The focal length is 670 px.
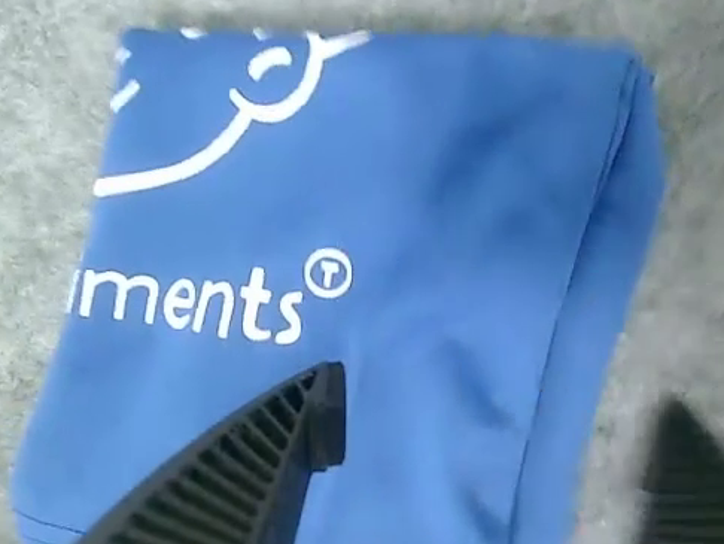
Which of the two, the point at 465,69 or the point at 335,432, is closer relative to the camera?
the point at 335,432

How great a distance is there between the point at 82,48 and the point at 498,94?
135 mm

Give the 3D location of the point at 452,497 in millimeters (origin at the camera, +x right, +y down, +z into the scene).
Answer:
(24, 61, 181)

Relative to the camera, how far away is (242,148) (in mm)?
189

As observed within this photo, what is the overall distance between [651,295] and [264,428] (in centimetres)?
12.0

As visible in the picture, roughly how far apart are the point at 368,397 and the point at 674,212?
0.097 m

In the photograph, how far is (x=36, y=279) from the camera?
0.229m

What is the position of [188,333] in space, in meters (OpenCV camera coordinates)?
(-0.049, 0.017, 0.191)

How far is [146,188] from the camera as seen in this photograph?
0.200 meters

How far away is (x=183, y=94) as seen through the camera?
0.647ft

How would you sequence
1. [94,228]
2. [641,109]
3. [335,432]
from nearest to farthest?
[335,432], [641,109], [94,228]

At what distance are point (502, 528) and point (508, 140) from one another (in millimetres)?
104

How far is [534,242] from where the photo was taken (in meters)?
0.177

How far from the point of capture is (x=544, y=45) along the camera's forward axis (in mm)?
174

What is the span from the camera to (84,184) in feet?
0.730

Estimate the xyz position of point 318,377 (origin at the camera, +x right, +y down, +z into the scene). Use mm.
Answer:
(-8, 20, 125)

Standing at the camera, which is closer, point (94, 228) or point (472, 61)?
point (472, 61)

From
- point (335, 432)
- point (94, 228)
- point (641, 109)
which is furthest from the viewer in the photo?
point (94, 228)

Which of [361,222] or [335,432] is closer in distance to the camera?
[335,432]

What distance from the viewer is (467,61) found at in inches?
7.00

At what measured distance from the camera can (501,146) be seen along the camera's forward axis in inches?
7.01

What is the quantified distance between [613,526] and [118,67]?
0.668ft

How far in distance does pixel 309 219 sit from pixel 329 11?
0.066 m
